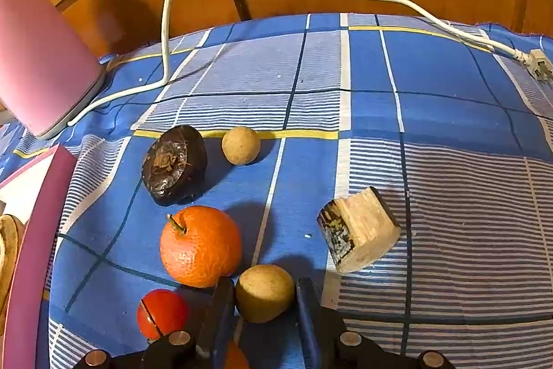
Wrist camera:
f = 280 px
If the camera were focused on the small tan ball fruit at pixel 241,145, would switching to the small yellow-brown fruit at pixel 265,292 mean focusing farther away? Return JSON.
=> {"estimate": "no"}
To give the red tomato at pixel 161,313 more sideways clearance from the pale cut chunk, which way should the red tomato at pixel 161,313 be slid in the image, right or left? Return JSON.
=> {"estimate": "left"}
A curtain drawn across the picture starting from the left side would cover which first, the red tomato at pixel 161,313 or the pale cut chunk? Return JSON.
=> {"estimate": "the red tomato"}
